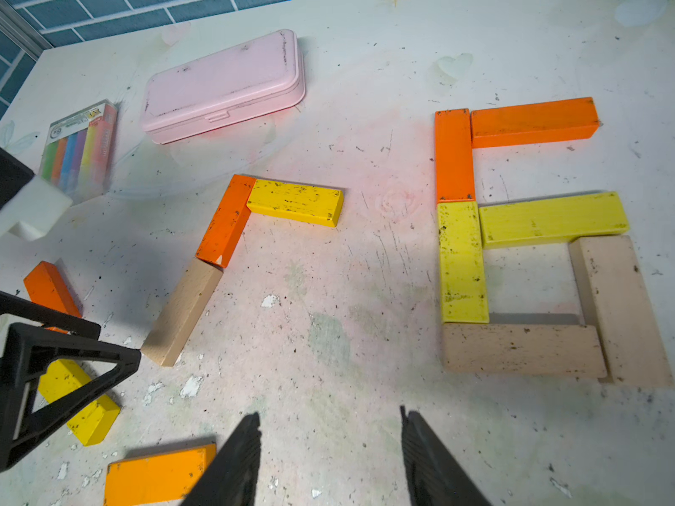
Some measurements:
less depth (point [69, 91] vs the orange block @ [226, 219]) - The orange block @ [226, 219]
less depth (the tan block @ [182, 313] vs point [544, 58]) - The tan block @ [182, 313]
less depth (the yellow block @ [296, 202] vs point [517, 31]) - The yellow block @ [296, 202]
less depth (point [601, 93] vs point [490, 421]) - Point [490, 421]
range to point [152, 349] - 23.8 centimeters
